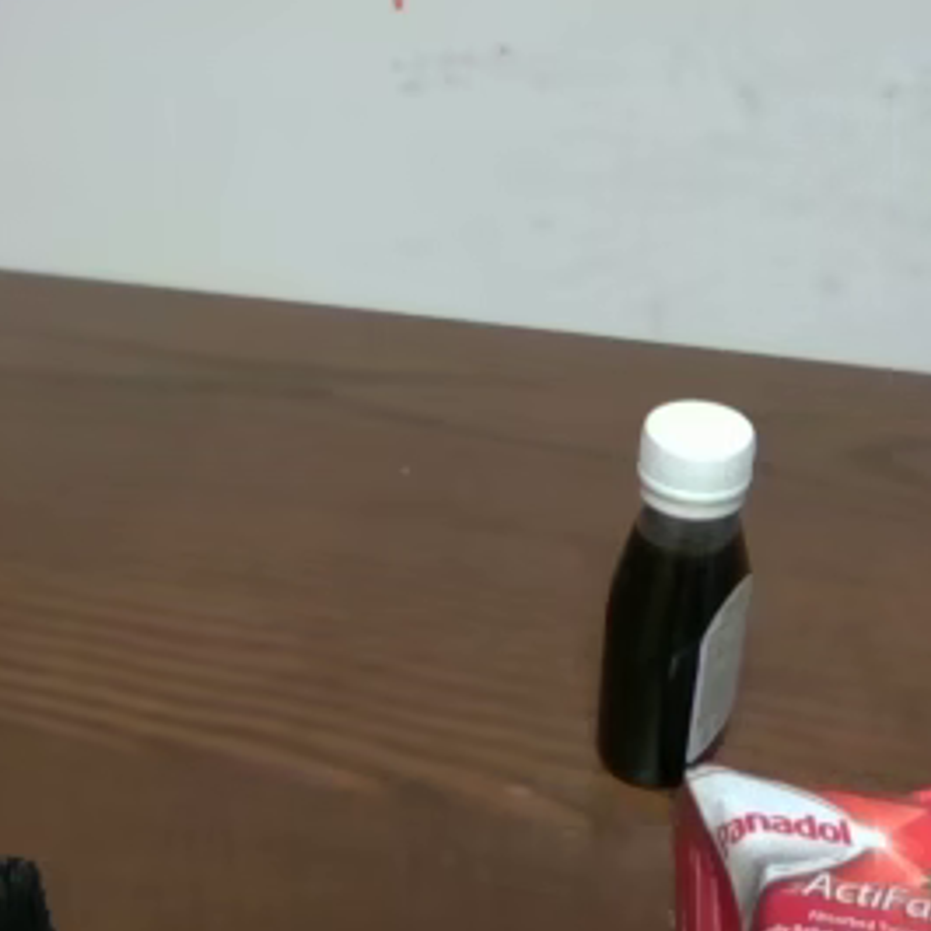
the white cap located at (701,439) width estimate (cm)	2.8
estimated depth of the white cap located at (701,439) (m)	0.295
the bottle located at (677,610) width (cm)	3.8
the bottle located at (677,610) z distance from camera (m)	0.311
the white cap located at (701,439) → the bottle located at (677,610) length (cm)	4.9
